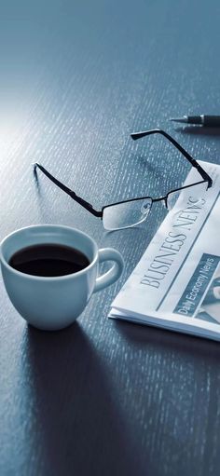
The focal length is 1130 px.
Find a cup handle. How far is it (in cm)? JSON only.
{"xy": [112, 270], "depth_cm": 89.0}
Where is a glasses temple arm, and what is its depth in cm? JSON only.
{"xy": [178, 147], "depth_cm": 113.4}
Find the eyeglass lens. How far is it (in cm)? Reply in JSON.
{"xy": [126, 213], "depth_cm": 100.6}
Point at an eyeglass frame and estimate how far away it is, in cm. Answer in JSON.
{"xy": [152, 199], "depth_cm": 103.6}
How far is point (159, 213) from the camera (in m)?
1.030
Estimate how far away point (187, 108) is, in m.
1.230
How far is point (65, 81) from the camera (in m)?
1.275
